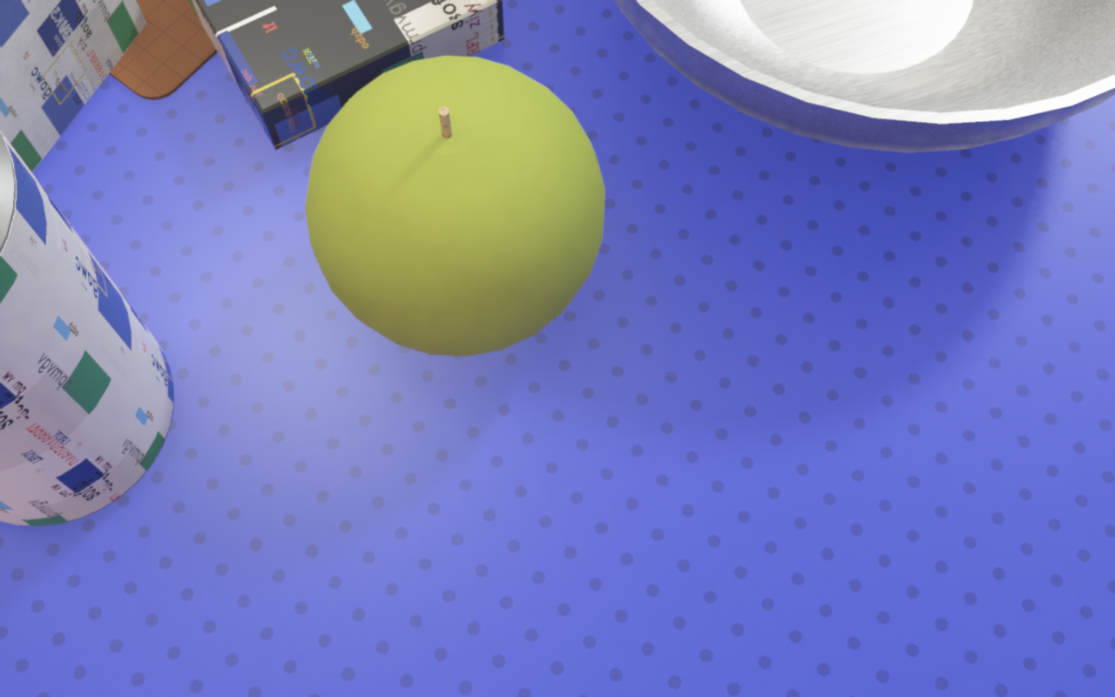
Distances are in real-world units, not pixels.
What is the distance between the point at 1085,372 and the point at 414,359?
192mm

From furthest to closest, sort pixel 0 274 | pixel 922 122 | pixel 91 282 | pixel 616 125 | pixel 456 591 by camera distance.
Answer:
pixel 616 125 → pixel 456 591 → pixel 922 122 → pixel 91 282 → pixel 0 274

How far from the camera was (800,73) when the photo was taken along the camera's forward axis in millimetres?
390

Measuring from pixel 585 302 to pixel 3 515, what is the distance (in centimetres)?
16.7

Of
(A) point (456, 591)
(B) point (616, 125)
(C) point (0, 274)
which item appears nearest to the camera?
(C) point (0, 274)

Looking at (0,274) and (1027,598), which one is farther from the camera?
(1027,598)

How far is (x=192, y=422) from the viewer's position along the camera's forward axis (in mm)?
350

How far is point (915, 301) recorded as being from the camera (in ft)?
1.202

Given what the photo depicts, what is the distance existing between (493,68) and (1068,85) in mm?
168

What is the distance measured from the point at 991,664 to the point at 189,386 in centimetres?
23.0

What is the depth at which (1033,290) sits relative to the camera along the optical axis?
0.368 meters

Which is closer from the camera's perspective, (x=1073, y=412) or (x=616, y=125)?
(x=1073, y=412)

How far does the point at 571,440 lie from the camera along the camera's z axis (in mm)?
349

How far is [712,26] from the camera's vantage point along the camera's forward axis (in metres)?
0.394

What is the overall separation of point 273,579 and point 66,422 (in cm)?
7.3

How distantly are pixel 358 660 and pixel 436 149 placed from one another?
0.133 m

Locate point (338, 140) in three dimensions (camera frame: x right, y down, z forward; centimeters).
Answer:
(-5.4, -5.2, 31.2)

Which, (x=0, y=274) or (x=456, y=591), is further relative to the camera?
(x=456, y=591)

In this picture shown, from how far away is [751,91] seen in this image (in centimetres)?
32.2

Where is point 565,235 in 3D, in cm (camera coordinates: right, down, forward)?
(0.2, -2.8, 31.1)

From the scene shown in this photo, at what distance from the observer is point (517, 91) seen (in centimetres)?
31.3

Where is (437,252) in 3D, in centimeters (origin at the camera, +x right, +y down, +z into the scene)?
(-2.9, -2.3, 29.9)

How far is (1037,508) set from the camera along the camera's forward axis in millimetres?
343
